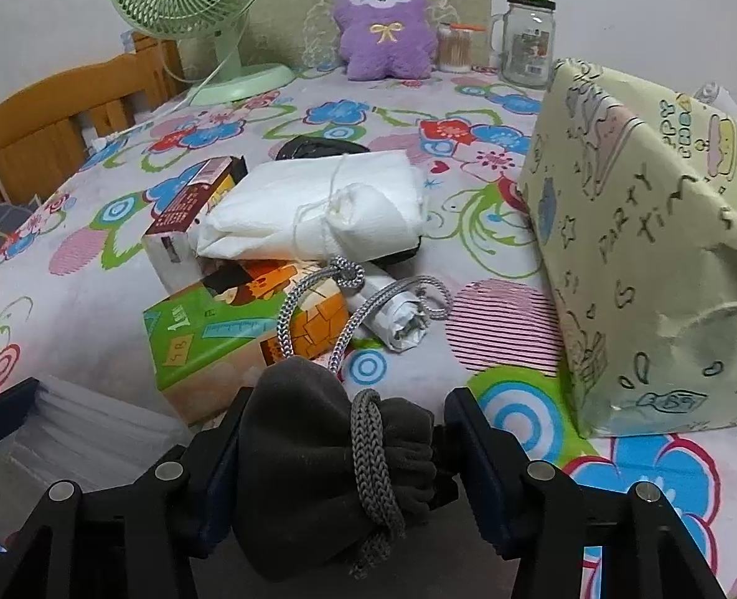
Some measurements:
<question>What depth would a depth sensor at the camera report for the purple plush at <385, 21>?</question>
<answer>16.7 inches</answer>
<question>Measured from the camera, is the dark grey drawstring pouch at <320, 469> farther than the small white roll at <394, 314>? Write 1 for yes and 0 for no.</question>
<answer>0</answer>
<question>Work out how far the spot at <55, 258> is from the camera's viewpoint.</question>
<answer>8.7 inches</answer>
<question>camera to the green tissue pack at <208, 339> distance pls</question>
<answer>4.7 inches</answer>
<question>distance from the spot at <55, 258> to the dark grey drawstring pouch at <320, 469>?</question>
<answer>10.9 inches</answer>
<question>Based on this photo, what's the distance between the green tissue pack at <208, 339> and the purple plush at <385, 21>?</question>
<answer>19.8 inches</answer>
<question>Is the camera closer to the cotton-swab jar at <457, 46> than to the spot at <644, 311>? Write 1 for yes and 0 for no.</question>
<answer>0</answer>
<question>Which one is less deep in the scene, the spot at <190, 225> or the spot at <300, 439>?</question>
<answer>The spot at <300, 439></answer>
